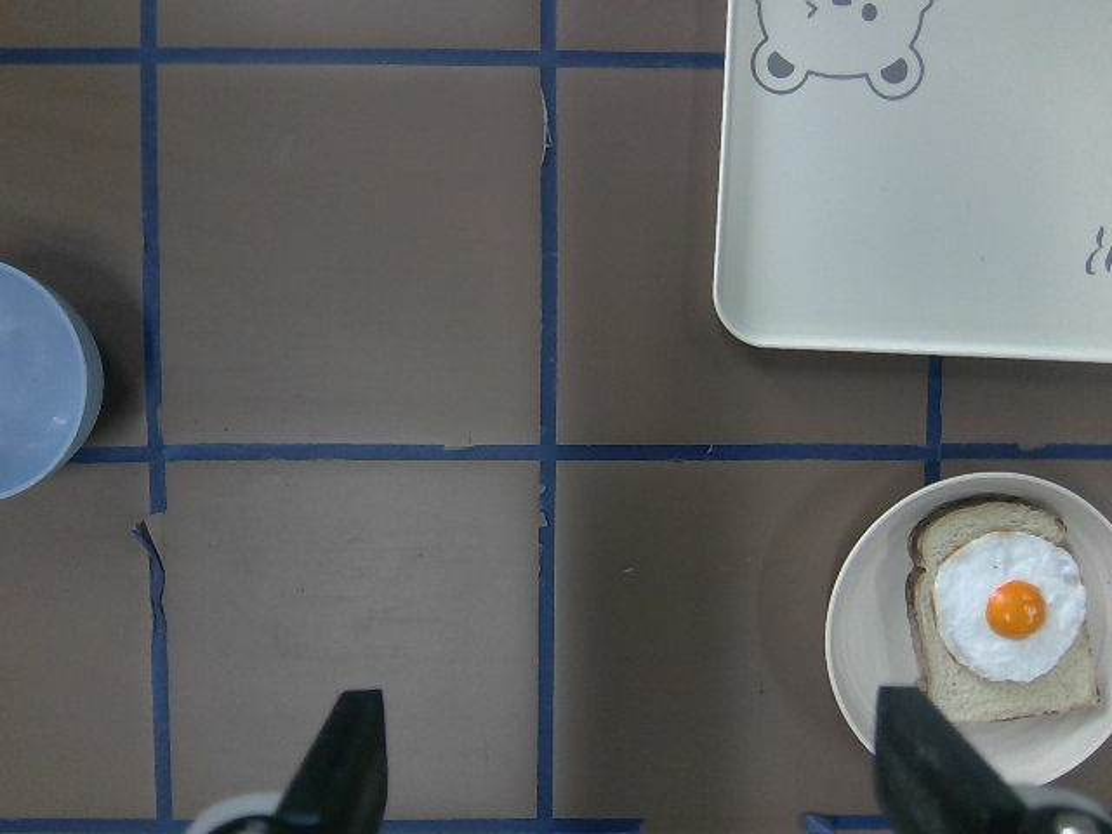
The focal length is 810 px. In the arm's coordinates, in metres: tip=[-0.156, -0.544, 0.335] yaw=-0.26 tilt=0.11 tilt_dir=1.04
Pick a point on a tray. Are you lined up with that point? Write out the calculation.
Tray: at (916, 169)
Spot straight below the gripper: (570, 507)
Offset right in the image ≈ 0.214 m
Offset up in the image ≈ 0.203 m
Image right, in the arm's axes = (cos(yaw), sin(yaw)) = (cos(-0.26), sin(-0.26)) = (0.966, -0.257)
Image up, in the arm's axes = (-sin(yaw), cos(yaw)) = (0.257, 0.966)
Move = offset right · image right + offset up · image up = 0.214 · (0.966, -0.257) + 0.203 · (0.257, 0.966) = (0.259, 0.141) m
Target = tip + move = (-0.156, -0.544) + (0.259, 0.141) = (0.103, -0.403) m
Length of the move = √(0.259² + 0.141²) = 0.295 m
Lined up (within 0.02 m)? 0.295 ≥ 0.02, so no
